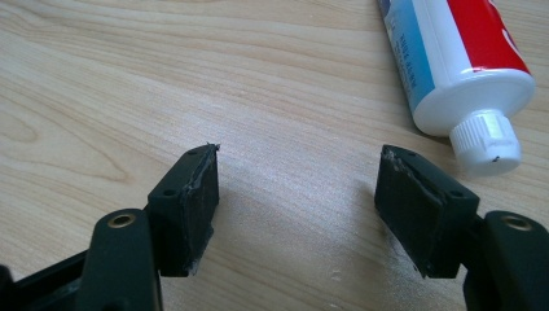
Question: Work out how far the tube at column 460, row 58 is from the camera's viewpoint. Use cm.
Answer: About 9.5 cm

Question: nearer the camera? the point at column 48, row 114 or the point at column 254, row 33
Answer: The point at column 48, row 114

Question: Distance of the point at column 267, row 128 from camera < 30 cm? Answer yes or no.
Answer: Yes

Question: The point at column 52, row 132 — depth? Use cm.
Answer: About 12.3 cm

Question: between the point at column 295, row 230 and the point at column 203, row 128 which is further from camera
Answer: The point at column 203, row 128

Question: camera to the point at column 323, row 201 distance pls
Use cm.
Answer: About 10.8 cm

